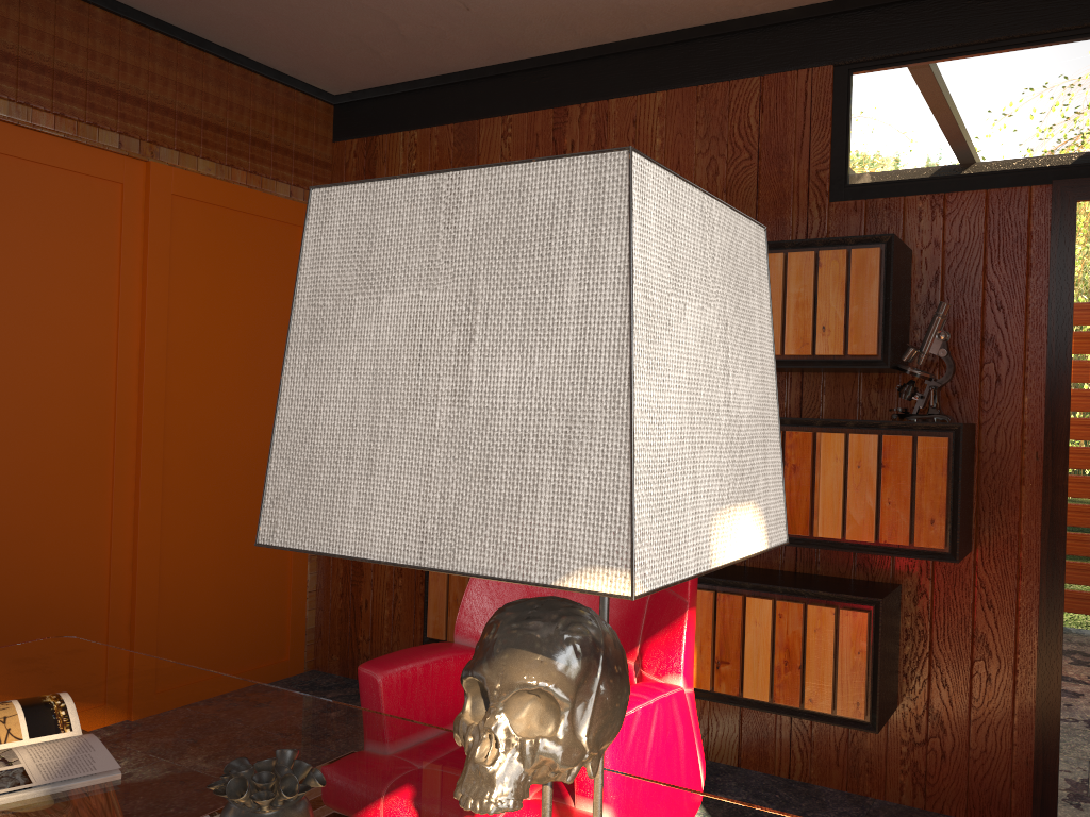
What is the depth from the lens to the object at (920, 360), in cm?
277.1
